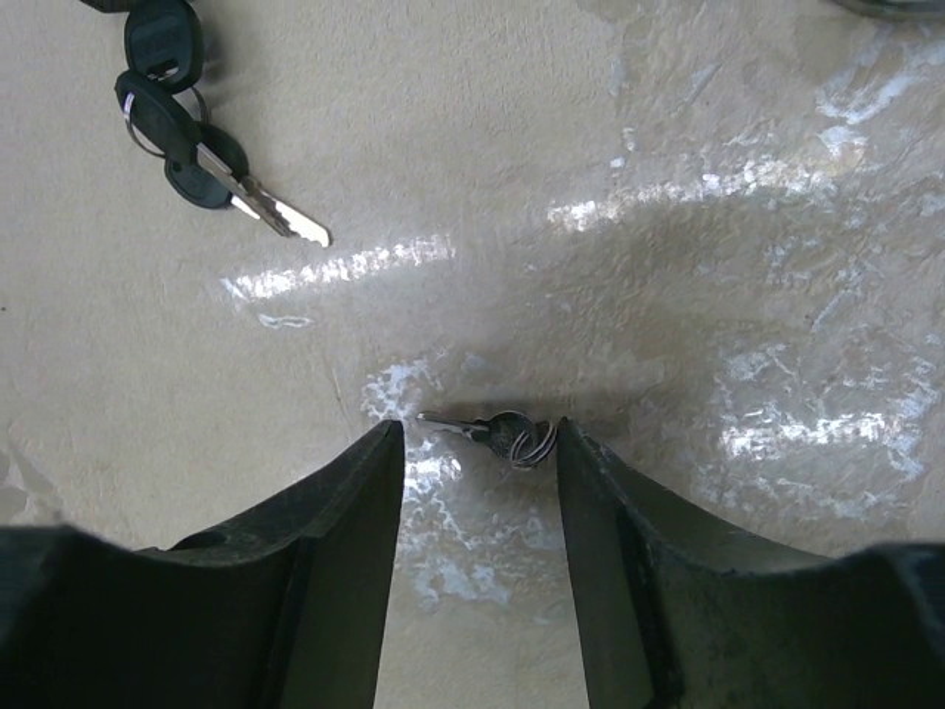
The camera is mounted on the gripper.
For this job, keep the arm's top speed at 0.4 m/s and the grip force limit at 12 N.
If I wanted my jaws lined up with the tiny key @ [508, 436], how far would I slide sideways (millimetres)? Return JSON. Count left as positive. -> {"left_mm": -8}
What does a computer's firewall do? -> It blocks unwanted network traffic.
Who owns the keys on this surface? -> The photo can't tell me that.
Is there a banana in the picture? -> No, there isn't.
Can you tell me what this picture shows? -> It looks down on a scuffed, greyish surface with a bunch of dark-headed keys at the upper left and a separate key with metal rings between two black gripper fingers.
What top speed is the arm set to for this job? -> The arm's top speed is set to 0.4 m/s.
